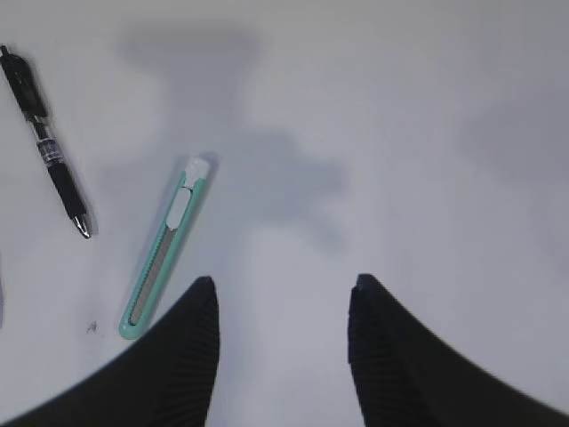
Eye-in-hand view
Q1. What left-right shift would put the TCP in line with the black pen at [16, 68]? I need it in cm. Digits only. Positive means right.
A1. -17.8

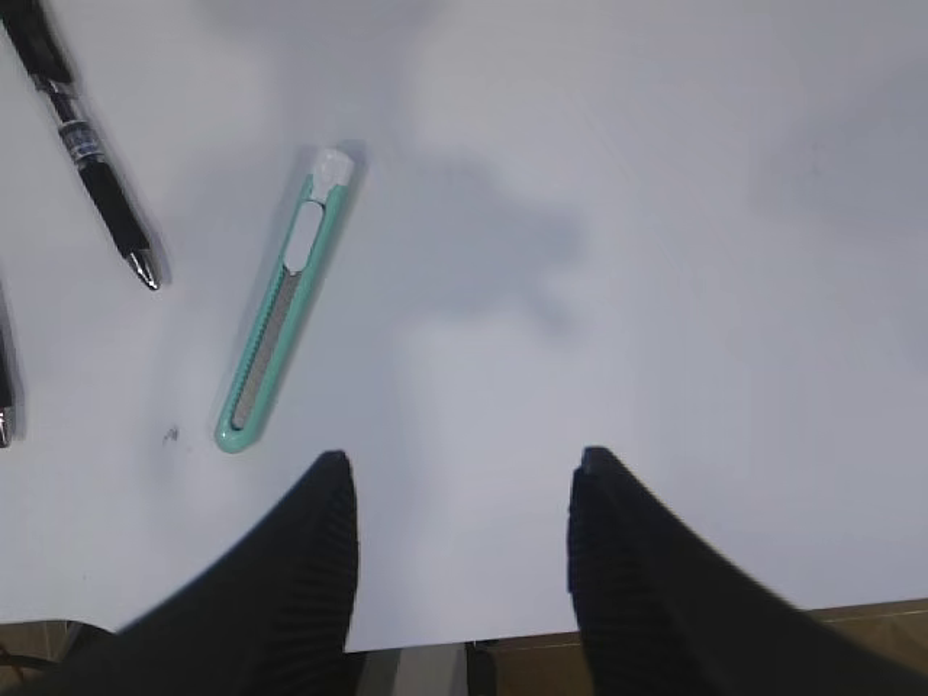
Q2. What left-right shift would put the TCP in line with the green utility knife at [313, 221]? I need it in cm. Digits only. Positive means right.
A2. -5.4

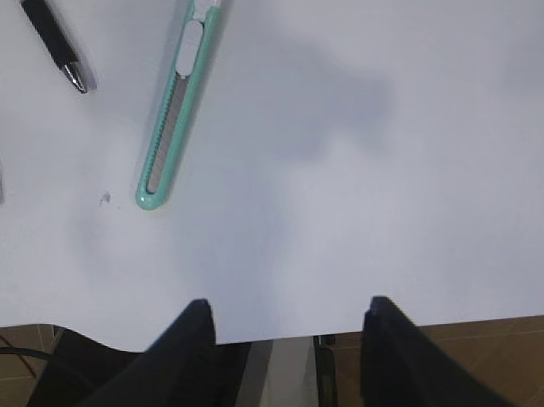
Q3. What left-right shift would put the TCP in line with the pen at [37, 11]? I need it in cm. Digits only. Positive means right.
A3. -12.8

